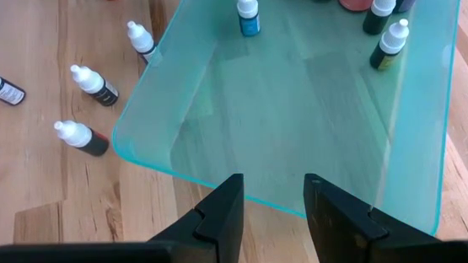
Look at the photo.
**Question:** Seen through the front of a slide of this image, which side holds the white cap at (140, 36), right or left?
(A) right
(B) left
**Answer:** B

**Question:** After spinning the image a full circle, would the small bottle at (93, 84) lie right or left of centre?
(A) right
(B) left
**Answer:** B

